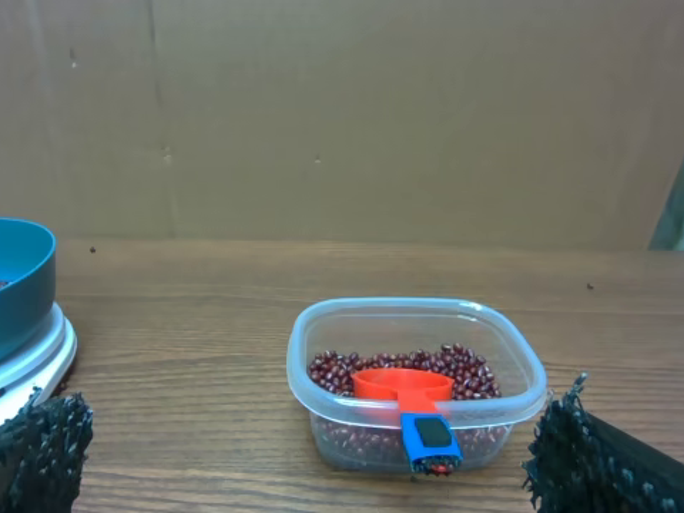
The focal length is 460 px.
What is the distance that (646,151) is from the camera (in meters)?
0.598

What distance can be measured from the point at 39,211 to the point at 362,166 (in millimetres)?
432

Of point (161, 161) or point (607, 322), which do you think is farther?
point (161, 161)

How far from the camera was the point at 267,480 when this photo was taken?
0.949 feet

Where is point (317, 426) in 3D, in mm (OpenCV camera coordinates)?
(-16, 103, 280)

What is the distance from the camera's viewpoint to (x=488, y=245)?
25.38 inches

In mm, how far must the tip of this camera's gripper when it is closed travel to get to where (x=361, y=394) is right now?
206

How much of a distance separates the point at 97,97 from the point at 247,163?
0.192 m

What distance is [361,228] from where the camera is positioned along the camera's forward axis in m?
0.625

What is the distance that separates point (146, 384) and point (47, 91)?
15.46 inches

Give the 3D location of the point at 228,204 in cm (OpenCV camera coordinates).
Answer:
(-14.9, -6.8, 60.0)

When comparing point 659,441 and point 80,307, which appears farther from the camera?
point 80,307

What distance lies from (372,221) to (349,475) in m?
0.376

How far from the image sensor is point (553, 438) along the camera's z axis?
9.6 centimetres

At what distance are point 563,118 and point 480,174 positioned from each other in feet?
0.375

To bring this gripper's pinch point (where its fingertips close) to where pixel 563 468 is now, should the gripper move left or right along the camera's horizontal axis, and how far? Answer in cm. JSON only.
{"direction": "right", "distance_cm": 4.9}

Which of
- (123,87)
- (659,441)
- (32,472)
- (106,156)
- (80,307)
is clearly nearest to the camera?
(32,472)

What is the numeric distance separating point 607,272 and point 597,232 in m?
0.080

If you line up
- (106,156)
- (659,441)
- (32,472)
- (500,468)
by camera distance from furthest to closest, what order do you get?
(106,156) → (659,441) → (500,468) → (32,472)

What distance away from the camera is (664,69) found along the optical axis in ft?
1.817

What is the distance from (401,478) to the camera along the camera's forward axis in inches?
11.74

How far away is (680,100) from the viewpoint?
571 mm

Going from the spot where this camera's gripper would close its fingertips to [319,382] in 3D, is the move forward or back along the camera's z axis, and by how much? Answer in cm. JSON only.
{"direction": "forward", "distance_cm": 22.6}

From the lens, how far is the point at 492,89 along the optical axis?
1.816 feet

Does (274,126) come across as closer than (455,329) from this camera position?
No

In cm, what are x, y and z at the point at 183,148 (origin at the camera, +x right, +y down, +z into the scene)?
(-19.9, -13.4, 56.6)

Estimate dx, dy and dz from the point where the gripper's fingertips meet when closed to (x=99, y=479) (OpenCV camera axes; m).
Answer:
(-0.147, 0.105, 0.185)
